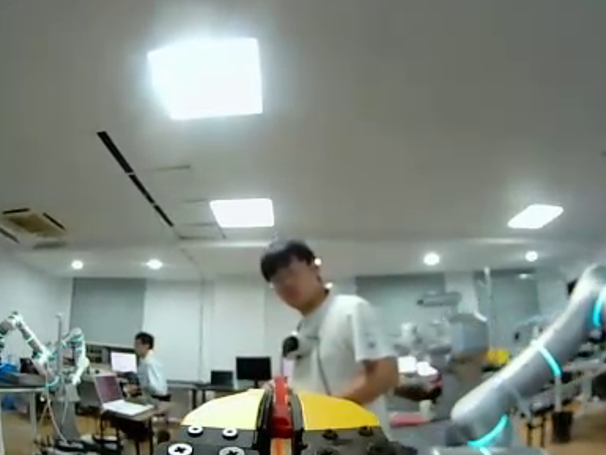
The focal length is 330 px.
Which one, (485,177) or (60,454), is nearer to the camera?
(60,454)

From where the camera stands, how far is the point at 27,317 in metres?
3.87

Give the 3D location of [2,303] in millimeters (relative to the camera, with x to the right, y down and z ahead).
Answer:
(-4451, 1040, 3348)

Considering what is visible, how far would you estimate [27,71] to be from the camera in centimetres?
130.7

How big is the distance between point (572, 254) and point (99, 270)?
27.253 feet

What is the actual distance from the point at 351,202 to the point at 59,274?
513.2 centimetres

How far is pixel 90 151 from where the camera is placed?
217.1cm

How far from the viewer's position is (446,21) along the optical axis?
4.484 feet

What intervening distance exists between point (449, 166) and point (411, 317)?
3064 millimetres

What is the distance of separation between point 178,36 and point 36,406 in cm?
454.3

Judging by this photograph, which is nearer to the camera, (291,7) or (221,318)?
(291,7)

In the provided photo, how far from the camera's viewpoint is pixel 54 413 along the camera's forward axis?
180.2cm

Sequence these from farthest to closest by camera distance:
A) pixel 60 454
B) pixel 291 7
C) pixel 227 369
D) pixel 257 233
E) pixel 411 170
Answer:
pixel 227 369, pixel 257 233, pixel 411 170, pixel 60 454, pixel 291 7

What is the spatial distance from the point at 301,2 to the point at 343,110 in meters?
0.86

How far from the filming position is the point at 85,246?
3.85 metres

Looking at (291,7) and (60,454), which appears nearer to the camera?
(291,7)

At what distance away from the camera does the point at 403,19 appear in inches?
54.77

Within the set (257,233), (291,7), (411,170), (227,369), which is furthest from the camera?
(227,369)

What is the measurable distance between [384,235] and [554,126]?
248.8 centimetres

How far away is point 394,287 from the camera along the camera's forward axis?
204.17 inches

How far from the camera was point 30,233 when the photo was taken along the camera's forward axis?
3.36 m

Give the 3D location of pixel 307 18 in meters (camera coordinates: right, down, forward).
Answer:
(0.035, -1.027, 1.403)

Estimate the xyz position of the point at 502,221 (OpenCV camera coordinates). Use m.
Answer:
(2.650, -0.121, 3.860)
